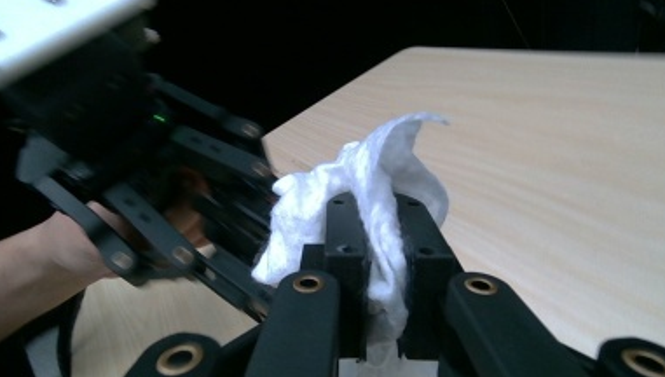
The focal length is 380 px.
dist the white wipe at (376, 177) to the spot at pixel (384, 318) in millimeters? Don't guess: give "unknown" if it isn't shown.
Answer: That's roughly 35 mm.
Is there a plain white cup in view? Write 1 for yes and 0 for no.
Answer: 0
Is it the spot at pixel (550, 191) or the spot at pixel (335, 292) that's farther from the camera?
Answer: The spot at pixel (550, 191) is further away.
